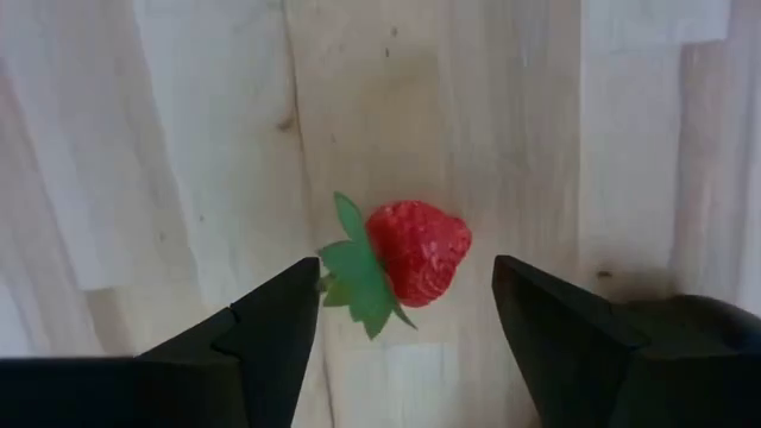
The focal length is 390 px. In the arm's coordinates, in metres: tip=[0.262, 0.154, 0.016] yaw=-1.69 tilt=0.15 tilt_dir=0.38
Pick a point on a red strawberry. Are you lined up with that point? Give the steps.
Red strawberry: pixel (419, 237)
Going straight down, the gripper lands at: (415, 278)
Offset right in the picture ~ 0.001 m
Offset up in the picture ~ 0.011 m
Picture right, in the arm's axes = (cos(yaw), sin(yaw)) = (cos(-1.69), sin(-1.69)) = (-0.119, -0.993)
Picture up, in the arm's axes = (-sin(yaw), cos(yaw)) = (0.993, -0.119)
Move = offset right * picture right + offset up * picture up = 0.001 * (-0.119, -0.993) + 0.011 * (0.993, -0.119) = (0.011, -0.002) m
Goal = tip + move = (0.262, 0.154) + (0.011, -0.002) = (0.273, 0.152) m
Distance to move = sqrt(0.011**2 + (-0.002)**2) = 0.011 m
Lined up (within 0.02 m)? 0.011 < 0.02, so yes
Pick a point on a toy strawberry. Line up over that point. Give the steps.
Toy strawberry: pixel (392, 265)
Going straight down, the gripper lands at: (415, 278)
Offset right in the picture ~ -0.006 m
Offset up in the picture ~ 0.002 m
Picture right, in the arm's axes = (cos(yaw), sin(yaw)) = (cos(-1.69), sin(-1.69)) = (-0.119, -0.993)
Picture up, in the arm's axes = (-sin(yaw), cos(yaw)) = (0.993, -0.119)
Move = offset right * picture right + offset up * picture up = -0.006 * (-0.119, -0.993) + 0.002 * (0.993, -0.119) = (0.003, 0.006) m
Goal = tip + move = (0.262, 0.154) + (0.003, 0.006) = (0.265, 0.160) m
Distance to move = sqrt(0.003**2 + 0.006**2) = 0.007 m
Lined up already (within 0.02 m)? 0.007 < 0.02, so yes
